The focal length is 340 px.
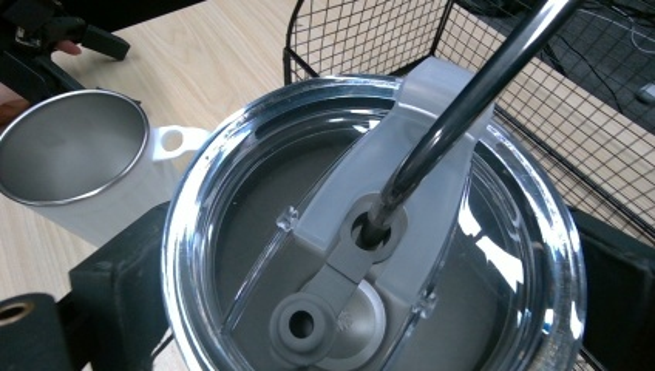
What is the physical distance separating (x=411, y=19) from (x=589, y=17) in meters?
1.65

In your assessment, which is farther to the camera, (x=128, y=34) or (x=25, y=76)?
(x=128, y=34)

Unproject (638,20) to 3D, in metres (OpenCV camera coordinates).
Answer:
(1.417, -0.746, 1.523)

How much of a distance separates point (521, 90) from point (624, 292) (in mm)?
392

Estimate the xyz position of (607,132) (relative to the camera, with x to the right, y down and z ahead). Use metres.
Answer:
(0.307, -0.058, 0.363)

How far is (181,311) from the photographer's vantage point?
0.06 metres

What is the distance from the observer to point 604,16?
153.7 centimetres

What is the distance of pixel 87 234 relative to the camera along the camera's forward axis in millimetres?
219

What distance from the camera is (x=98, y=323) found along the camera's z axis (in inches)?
2.17

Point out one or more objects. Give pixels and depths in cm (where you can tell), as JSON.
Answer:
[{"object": "metal straw", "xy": [464, 99]}, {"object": "tumbler", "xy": [363, 308]}, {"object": "white handle", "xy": [170, 141], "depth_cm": 22.6}, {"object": "wire basket", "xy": [371, 36]}, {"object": "clear lid", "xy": [255, 178]}]

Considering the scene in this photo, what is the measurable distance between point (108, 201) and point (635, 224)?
1.380 ft

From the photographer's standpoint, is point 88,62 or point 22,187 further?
point 88,62

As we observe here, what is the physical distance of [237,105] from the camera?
1.161ft

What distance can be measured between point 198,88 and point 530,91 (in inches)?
14.79

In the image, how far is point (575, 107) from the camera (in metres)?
0.38

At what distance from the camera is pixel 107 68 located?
0.38m

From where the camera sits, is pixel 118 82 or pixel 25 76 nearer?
pixel 25 76

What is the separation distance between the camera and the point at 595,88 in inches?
51.10
